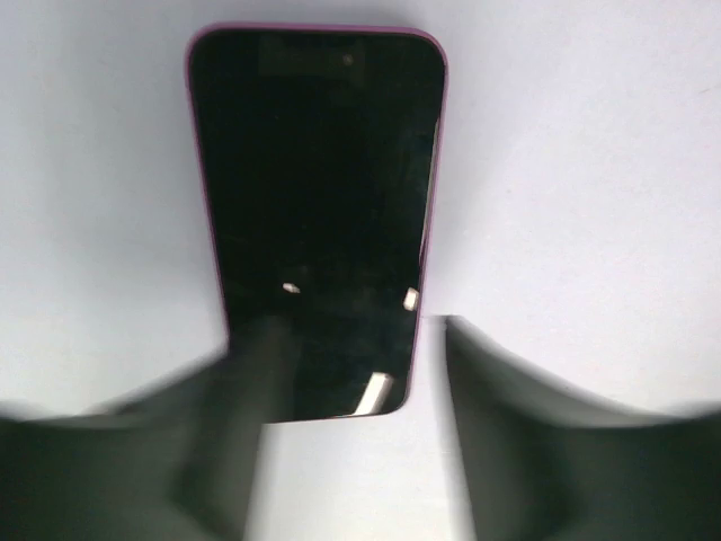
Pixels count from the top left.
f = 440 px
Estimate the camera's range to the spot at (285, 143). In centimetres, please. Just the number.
13
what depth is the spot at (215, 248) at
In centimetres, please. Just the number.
14
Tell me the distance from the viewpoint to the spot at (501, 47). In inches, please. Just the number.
5
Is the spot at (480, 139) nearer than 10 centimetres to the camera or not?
No
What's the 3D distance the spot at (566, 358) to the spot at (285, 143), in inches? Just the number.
6
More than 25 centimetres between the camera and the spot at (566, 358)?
No
